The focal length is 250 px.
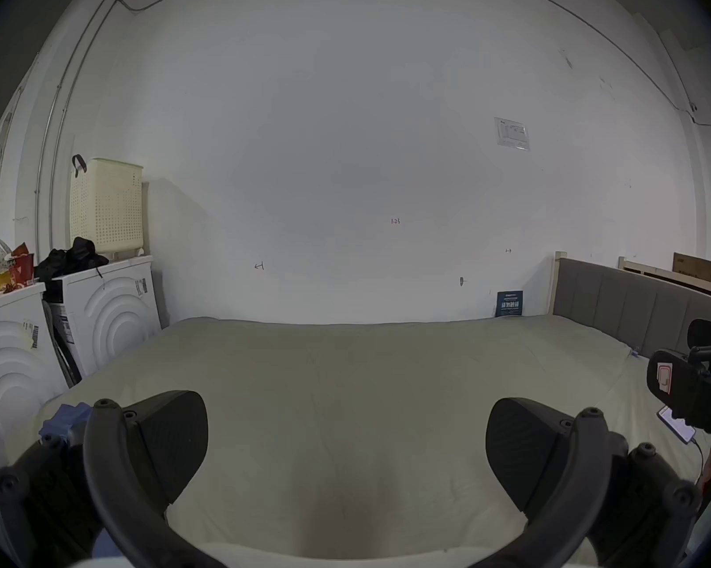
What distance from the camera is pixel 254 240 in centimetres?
110.2

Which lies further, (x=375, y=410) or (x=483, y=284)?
(x=483, y=284)

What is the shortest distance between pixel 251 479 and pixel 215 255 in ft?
3.464

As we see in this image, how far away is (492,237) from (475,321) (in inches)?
16.64

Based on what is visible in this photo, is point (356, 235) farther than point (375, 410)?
Yes

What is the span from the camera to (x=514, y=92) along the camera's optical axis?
942 millimetres

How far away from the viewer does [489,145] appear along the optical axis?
1.020 metres

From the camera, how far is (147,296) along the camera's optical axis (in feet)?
3.134

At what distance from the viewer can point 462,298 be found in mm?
1172

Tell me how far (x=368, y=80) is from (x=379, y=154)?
41.2cm

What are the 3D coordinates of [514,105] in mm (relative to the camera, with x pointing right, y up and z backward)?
(882, 976, -962)

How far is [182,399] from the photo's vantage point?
0.069 metres

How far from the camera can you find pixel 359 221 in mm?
1094

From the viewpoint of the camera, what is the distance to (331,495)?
313mm

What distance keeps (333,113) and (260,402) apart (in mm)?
1186

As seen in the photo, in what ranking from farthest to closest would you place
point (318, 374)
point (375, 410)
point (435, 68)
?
point (435, 68) > point (318, 374) > point (375, 410)

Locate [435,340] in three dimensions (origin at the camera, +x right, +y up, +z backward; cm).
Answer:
(30.6, -21.6, -91.2)

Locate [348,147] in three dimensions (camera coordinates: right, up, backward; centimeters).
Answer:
(-3.0, 61.8, -102.6)

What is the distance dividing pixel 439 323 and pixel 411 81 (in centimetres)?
119.4

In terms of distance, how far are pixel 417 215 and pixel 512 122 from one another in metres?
0.798

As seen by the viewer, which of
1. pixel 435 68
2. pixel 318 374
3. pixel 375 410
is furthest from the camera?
pixel 435 68

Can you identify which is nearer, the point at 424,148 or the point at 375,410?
the point at 375,410

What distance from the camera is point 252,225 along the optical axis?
1.088 meters
